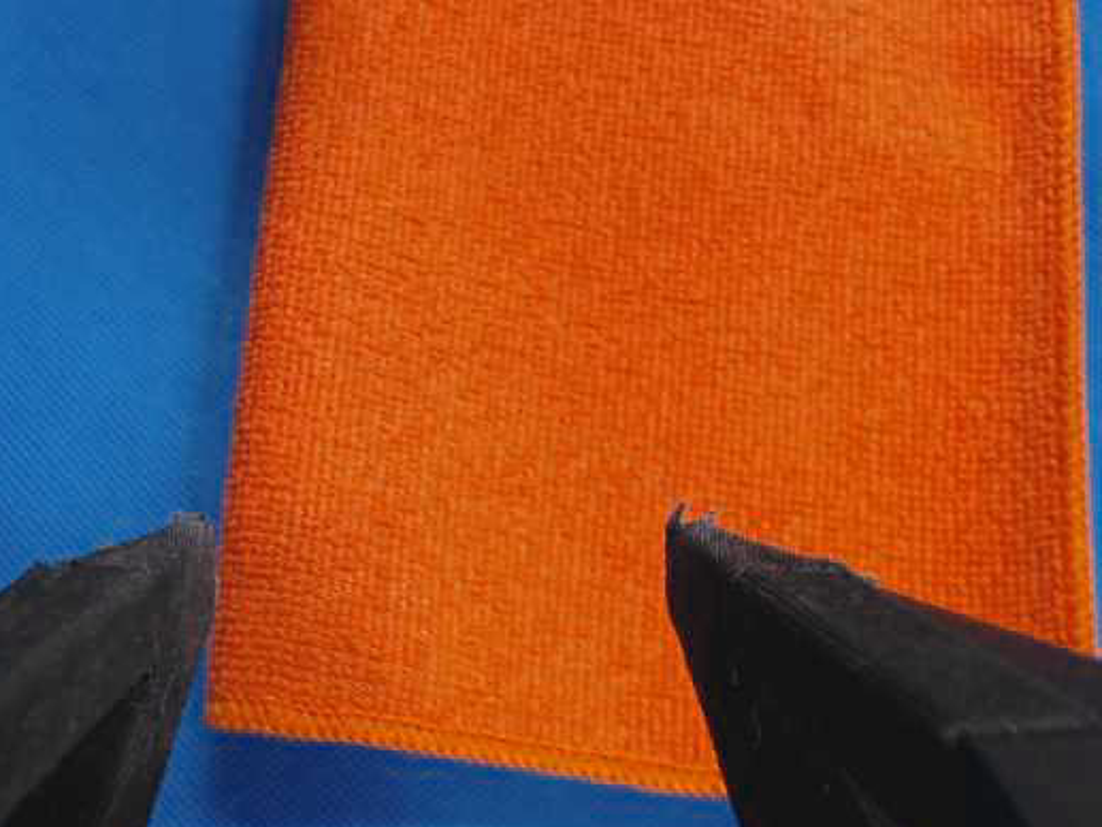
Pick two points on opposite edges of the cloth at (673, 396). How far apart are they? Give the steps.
True size: about 14.8 cm
Edges: (239, 396), (1081, 396)
Size in pixels = 1081 - 239 = 842 px
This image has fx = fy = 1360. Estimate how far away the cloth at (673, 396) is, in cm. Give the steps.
Distance = focal length * true size / size in pixels = 1360 * 14.8 / 842 = 23.9 cm
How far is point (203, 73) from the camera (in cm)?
25.3
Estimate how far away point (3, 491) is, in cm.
23.3
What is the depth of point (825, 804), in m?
0.122
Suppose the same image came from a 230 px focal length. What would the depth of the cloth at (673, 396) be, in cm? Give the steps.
Distance = focal length * true size / size in pixels = 230 * 14.8 / 842 = 4.0 cm
